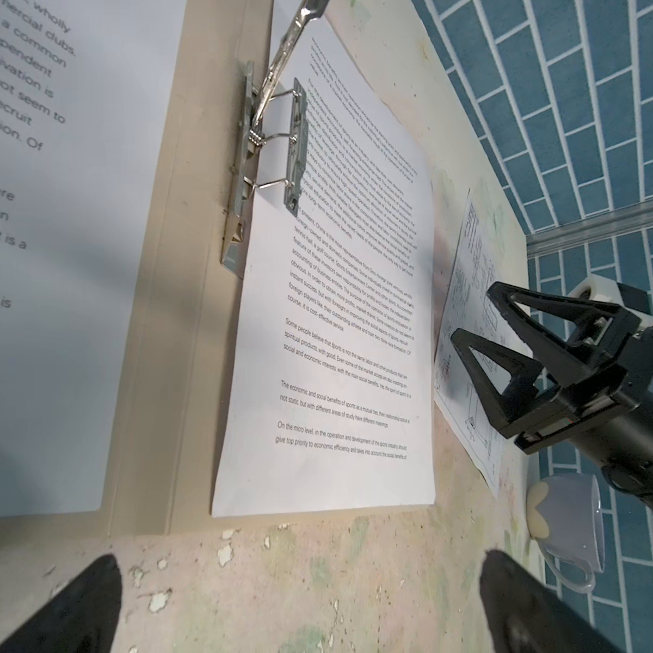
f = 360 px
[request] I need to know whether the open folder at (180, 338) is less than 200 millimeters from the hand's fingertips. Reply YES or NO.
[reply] YES
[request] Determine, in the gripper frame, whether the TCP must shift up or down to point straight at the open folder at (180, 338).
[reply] up
